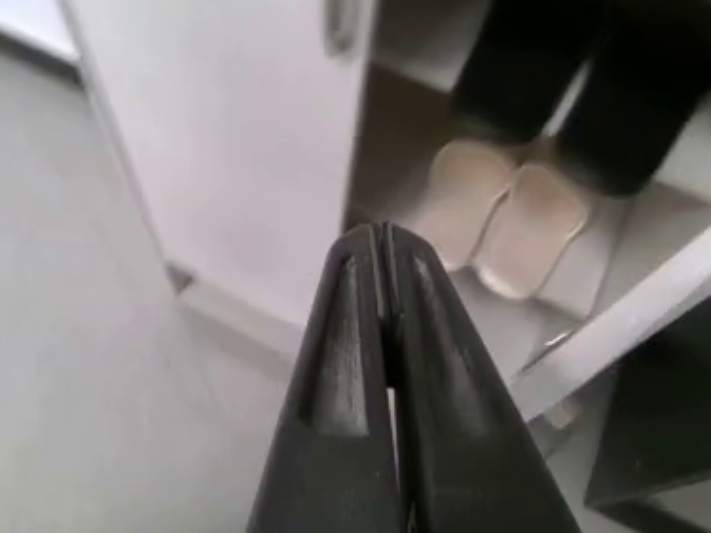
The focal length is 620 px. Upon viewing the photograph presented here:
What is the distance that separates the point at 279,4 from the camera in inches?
16.87

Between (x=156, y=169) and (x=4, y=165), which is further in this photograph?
(x=4, y=165)

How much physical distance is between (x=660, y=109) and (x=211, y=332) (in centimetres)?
78.7

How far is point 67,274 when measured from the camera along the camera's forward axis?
3.595 ft

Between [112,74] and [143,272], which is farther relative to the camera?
[143,272]

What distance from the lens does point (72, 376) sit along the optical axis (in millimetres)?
1024

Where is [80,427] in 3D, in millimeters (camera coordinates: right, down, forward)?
(-449, 263, 996)

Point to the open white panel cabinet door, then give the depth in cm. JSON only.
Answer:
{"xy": [230, 120], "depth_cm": 56.5}

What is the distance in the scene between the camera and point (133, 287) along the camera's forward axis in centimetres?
109.4

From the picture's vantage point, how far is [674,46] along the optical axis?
20.58 inches

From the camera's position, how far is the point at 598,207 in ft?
2.49

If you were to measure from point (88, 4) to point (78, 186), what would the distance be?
2.385 feet

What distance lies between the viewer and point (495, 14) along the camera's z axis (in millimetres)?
529

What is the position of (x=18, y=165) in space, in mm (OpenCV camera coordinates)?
(-649, -193, 1177)

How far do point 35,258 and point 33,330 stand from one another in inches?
5.41

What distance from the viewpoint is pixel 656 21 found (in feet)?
1.74

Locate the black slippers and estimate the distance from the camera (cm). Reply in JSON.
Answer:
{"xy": [643, 91], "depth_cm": 51.6}

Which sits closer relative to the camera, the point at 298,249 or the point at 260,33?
the point at 260,33

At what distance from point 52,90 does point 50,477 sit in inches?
30.04
